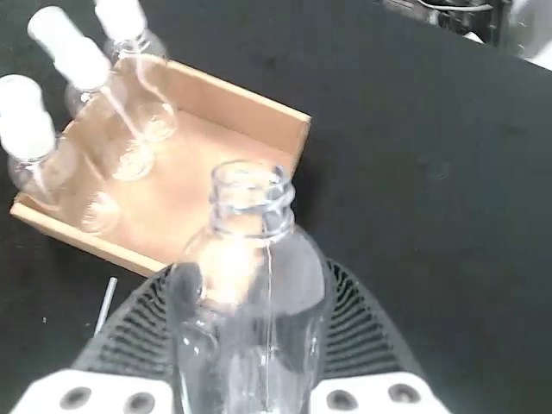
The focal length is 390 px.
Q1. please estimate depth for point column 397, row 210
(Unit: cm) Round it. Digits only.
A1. 32

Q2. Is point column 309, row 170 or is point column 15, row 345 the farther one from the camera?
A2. point column 309, row 170

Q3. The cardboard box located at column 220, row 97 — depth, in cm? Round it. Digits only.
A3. 31

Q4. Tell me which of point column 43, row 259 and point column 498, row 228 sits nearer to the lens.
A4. point column 43, row 259

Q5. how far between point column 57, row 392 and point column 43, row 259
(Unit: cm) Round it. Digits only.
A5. 24

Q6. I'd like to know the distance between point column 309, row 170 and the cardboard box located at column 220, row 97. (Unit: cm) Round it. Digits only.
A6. 9

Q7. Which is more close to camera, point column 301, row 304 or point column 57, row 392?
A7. point column 57, row 392

